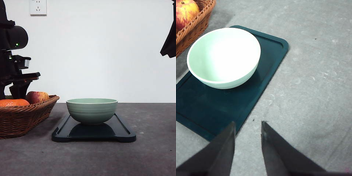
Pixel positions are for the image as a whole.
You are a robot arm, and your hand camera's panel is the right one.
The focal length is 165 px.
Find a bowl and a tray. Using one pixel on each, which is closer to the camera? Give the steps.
Bowl: at (223, 56), depth ≈ 35.3 cm
Tray: at (219, 106), depth ≈ 30.8 cm
Depths: 30.8 < 35.3
Closer to the camera: tray
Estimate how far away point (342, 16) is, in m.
0.413
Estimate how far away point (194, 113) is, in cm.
30.5
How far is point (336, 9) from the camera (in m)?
0.430
